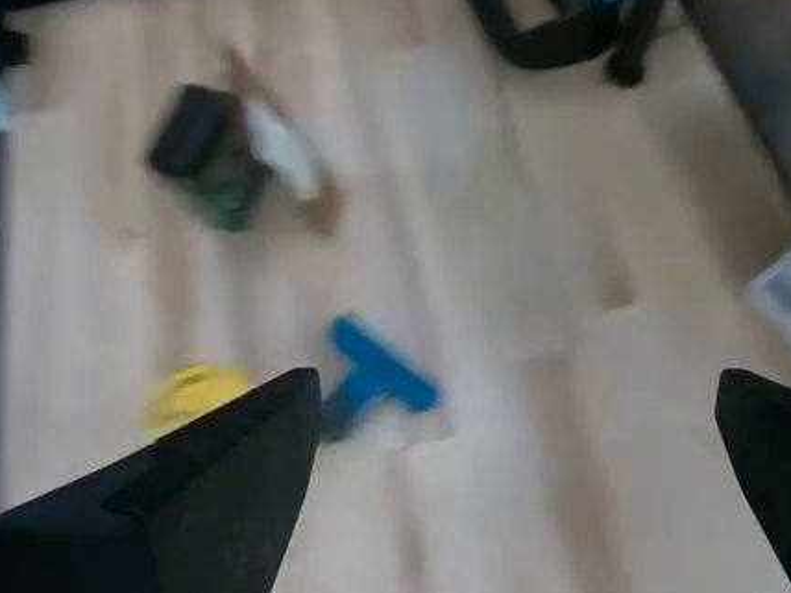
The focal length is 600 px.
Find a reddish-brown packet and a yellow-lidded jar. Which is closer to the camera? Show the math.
Reddish-brown packet: at (287, 156), depth ≈ 32.9 cm
Yellow-lidded jar: at (196, 396), depth ≈ 25.7 cm
Compare the depths: 25.7 < 32.9
Answer: yellow-lidded jar
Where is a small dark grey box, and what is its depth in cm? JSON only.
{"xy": [194, 132], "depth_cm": 33.1}
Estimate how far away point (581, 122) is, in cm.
42.3
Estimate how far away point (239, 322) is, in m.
0.381
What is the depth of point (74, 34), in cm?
45.8
